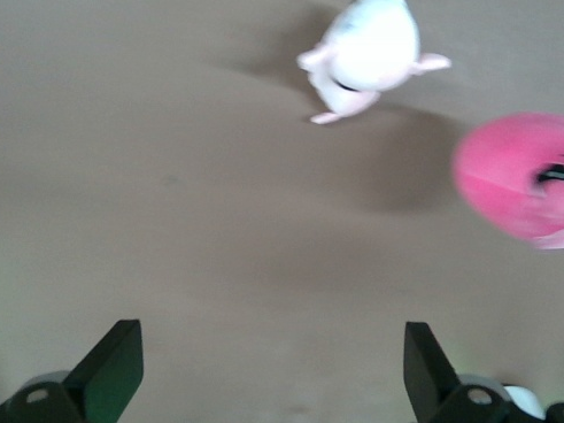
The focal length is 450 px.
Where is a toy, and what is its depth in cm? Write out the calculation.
Pixel: (368, 54)
Edge pixels: (341, 13), (381, 91)
Size in pixels = √((381 − 341)² + (91 − 13)²) = 88 px
Physical size ≈ 9.4 cm
Depth = focal length × physical size ÷ size in pixels = 450 × 9.4 ÷ 88 = 48.1 cm
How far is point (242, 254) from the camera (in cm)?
67.6
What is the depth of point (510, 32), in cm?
64.9
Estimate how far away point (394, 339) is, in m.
0.753
